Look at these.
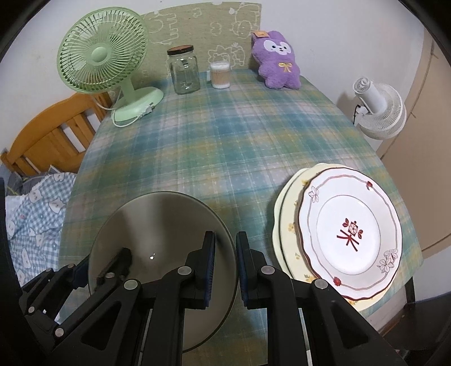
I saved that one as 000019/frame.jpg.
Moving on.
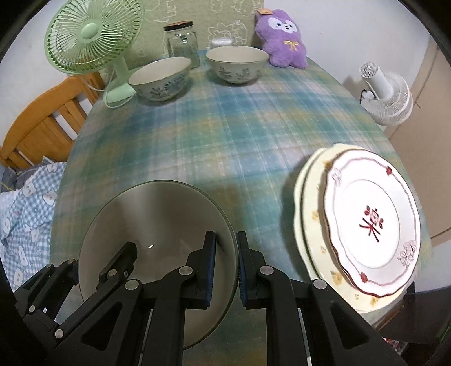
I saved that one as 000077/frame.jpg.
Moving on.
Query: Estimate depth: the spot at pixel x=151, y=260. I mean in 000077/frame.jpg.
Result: The spot at pixel x=151, y=260 has a depth from the camera of 15.1 cm.
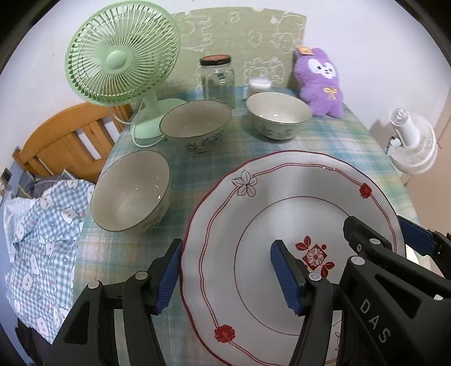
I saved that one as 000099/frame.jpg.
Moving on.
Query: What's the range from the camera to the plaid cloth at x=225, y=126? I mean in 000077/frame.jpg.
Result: The plaid cloth at x=225, y=126 sits 25.6 cm from the camera.
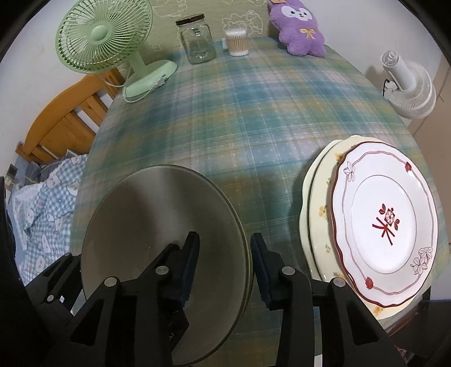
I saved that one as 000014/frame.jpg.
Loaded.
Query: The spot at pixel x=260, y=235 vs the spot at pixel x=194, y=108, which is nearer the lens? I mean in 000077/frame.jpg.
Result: The nearer to the camera, of the spot at pixel x=260, y=235 and the spot at pixel x=194, y=108, is the spot at pixel x=260, y=235.
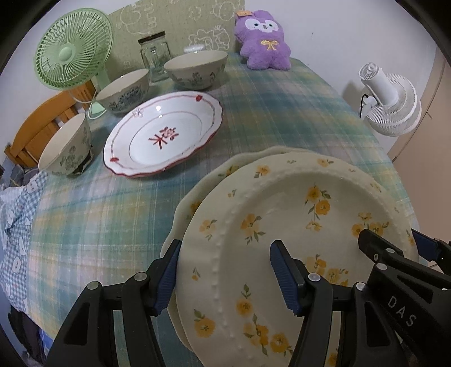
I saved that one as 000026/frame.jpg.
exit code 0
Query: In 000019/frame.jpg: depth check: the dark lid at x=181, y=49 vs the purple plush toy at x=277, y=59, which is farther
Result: For the dark lid at x=181, y=49 versus the purple plush toy at x=277, y=59, the deeper object is the purple plush toy.
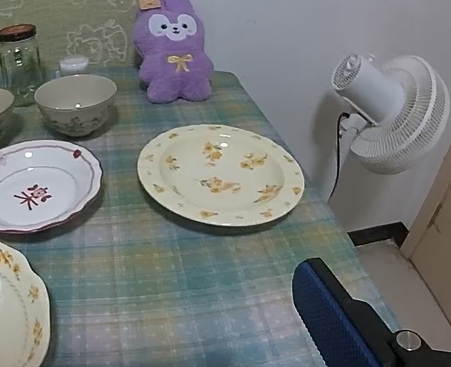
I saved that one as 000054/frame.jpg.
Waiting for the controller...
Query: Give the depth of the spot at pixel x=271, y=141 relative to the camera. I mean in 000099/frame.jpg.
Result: The distance from the camera to the spot at pixel x=271, y=141 is 32.6 cm.
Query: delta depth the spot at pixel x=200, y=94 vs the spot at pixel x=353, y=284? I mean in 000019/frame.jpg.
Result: From the viewpoint, the spot at pixel x=200, y=94 is farther than the spot at pixel x=353, y=284 by approximately 29.0 cm.
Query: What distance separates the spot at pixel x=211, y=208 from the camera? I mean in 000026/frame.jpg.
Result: The photo places the spot at pixel x=211, y=208 at a depth of 12.2 cm.
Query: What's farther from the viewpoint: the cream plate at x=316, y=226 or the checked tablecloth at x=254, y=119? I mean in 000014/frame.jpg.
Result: From the camera's viewpoint, the farther of the cream plate at x=316, y=226 and the checked tablecloth at x=254, y=119 is the checked tablecloth.
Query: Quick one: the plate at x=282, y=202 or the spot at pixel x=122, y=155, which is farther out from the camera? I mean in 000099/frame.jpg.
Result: Out of the spot at pixel x=122, y=155 and the plate at x=282, y=202, the one further from the camera is the spot at pixel x=122, y=155.
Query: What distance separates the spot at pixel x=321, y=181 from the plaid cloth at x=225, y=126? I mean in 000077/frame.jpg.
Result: The straight-line distance between the spot at pixel x=321, y=181 and the plaid cloth at x=225, y=126 is 16.5 cm.
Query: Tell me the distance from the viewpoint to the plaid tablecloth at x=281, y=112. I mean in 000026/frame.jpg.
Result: The distance from the camera to the plaid tablecloth at x=281, y=112 is 24.8 cm.
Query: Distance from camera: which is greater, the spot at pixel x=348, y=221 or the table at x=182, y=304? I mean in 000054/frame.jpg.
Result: From the camera's viewpoint, the farther of the spot at pixel x=348, y=221 and the table at x=182, y=304 is the spot at pixel x=348, y=221.
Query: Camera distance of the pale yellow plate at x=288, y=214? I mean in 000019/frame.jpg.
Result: The pale yellow plate at x=288, y=214 is at a depth of 18.6 cm.
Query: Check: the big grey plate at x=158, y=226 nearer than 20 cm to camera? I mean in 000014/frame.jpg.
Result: yes
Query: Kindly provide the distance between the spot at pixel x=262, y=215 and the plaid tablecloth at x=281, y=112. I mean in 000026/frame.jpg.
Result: A string stretched from the spot at pixel x=262, y=215 to the plaid tablecloth at x=281, y=112 would measure 19.9 cm.
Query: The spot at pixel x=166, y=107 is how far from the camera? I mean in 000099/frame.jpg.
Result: Seen from the camera, the spot at pixel x=166, y=107 lies at a depth of 39.5 cm.
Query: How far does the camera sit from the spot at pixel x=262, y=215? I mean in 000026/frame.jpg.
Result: Judging by eye, the spot at pixel x=262, y=215 is 13.4 cm from the camera.
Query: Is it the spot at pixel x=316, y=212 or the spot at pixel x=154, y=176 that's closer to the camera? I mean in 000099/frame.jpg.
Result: Between the spot at pixel x=316, y=212 and the spot at pixel x=154, y=176, the one that comes first in depth is the spot at pixel x=316, y=212.
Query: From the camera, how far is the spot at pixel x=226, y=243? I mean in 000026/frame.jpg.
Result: The depth of the spot at pixel x=226, y=243 is 11.0 cm.
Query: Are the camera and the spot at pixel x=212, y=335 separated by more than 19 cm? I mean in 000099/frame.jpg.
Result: no
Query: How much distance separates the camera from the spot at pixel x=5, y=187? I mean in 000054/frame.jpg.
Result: The distance from the camera to the spot at pixel x=5, y=187 is 40.9 cm.
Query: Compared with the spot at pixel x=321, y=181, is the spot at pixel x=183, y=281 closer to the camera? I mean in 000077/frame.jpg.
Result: yes
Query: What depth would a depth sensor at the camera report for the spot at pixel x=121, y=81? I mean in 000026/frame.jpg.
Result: The distance between the lens and the spot at pixel x=121, y=81 is 27.3 cm.
